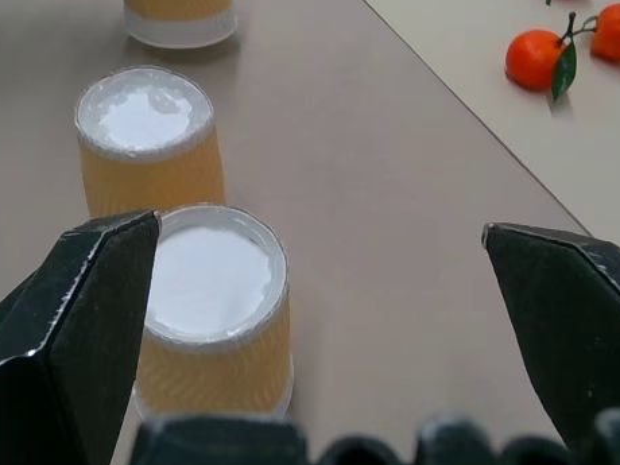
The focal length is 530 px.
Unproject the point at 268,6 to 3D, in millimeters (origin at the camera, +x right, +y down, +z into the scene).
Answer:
(-33, -182, 419)

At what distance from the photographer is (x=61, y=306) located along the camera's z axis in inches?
2.41

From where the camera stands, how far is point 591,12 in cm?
46.4

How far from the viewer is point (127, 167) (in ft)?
0.653

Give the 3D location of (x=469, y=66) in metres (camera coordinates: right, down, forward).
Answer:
(0.120, -0.125, 0.399)

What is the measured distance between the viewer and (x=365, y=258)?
0.934 ft

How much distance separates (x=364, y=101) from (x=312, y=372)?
195 millimetres

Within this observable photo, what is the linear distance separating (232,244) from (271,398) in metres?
0.064

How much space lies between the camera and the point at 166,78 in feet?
0.726

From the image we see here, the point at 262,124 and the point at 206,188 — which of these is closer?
the point at 206,188

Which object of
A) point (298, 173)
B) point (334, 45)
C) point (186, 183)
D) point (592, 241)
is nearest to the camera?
point (592, 241)

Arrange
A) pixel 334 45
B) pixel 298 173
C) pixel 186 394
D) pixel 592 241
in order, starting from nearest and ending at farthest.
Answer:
1. pixel 592 241
2. pixel 186 394
3. pixel 298 173
4. pixel 334 45

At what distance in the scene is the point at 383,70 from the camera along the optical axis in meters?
0.385

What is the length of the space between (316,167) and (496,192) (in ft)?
0.361

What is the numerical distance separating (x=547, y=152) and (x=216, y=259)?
0.265 meters

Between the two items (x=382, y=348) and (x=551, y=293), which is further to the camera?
(x=382, y=348)

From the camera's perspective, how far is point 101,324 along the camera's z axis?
70 mm

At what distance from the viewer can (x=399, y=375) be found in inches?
9.75

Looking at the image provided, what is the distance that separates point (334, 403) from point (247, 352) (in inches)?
3.46

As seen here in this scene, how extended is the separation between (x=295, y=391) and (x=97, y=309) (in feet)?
0.592

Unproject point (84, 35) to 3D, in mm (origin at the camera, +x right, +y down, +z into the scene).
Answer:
(-158, -138, 360)

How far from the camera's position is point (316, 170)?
1.042ft

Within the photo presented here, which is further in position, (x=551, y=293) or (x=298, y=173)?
(x=298, y=173)
